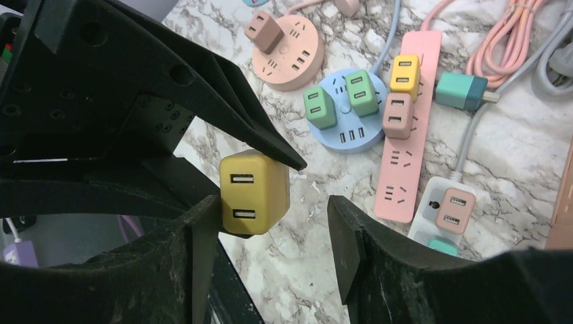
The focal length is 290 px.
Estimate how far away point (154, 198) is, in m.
0.145
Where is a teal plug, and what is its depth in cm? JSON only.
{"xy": [462, 94], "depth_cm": 30.8}
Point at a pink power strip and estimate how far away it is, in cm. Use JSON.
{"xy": [401, 167], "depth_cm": 33.6}
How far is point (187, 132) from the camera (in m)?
0.526
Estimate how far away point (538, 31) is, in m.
0.321
